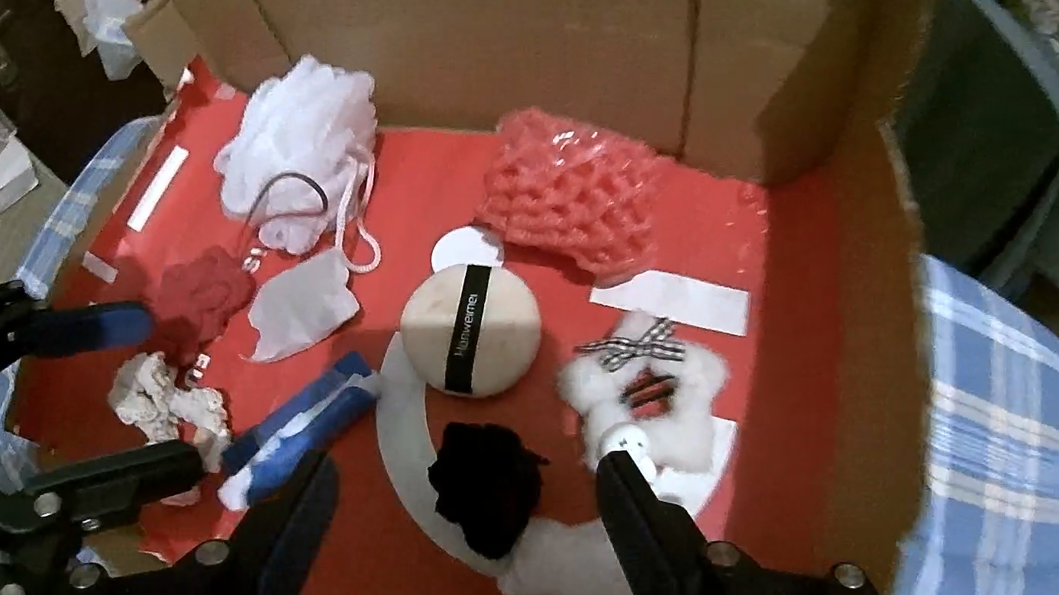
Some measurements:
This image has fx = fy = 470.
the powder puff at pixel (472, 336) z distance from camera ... 17.4 centimetres.
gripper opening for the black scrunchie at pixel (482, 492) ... 3.4 centimetres.
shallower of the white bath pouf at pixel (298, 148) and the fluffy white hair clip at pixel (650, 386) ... The fluffy white hair clip.
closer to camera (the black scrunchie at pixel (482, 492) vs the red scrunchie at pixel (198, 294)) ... The black scrunchie.
